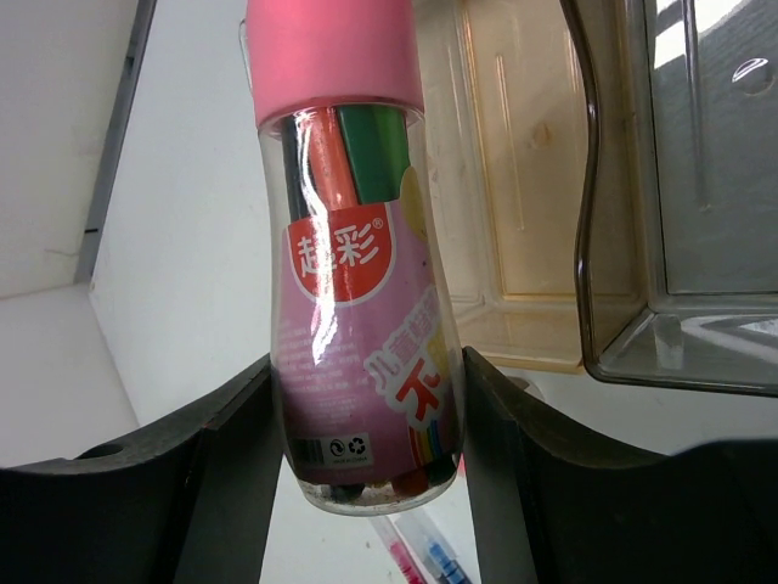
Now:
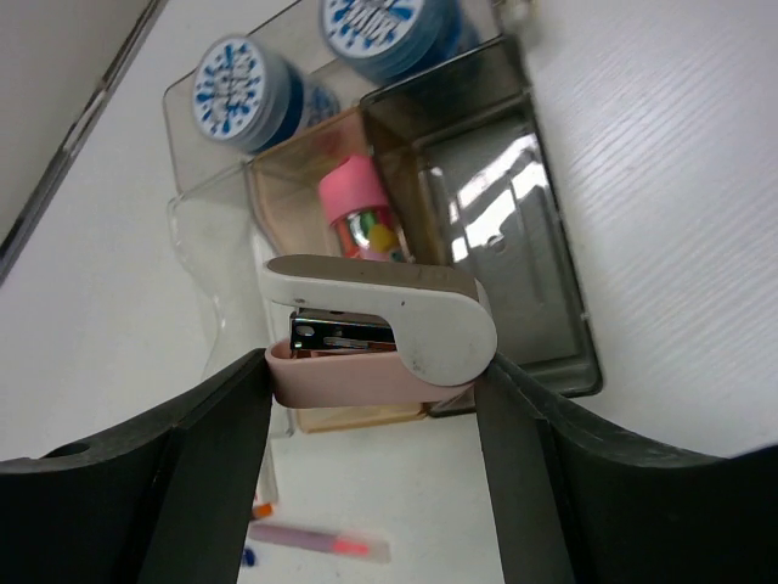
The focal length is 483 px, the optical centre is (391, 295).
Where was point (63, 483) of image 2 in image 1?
on the gripper
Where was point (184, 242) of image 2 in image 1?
hidden
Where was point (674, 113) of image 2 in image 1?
out of view
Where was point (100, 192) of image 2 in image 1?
[191, 23]
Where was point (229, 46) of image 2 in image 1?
out of view
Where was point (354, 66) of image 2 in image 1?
out of view
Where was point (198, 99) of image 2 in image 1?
out of view
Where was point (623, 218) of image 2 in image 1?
out of view
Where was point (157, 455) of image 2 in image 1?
on the gripper
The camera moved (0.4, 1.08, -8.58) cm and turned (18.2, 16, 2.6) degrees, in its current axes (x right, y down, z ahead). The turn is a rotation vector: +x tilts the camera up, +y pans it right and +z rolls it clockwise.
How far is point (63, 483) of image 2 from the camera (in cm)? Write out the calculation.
Match in image 1: it moves with the camera, so can't triangulate
Estimated depth: about 5.3 cm
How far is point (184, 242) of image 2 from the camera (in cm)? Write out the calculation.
Match in image 1: hidden, so can't triangulate
Estimated depth: about 40.2 cm
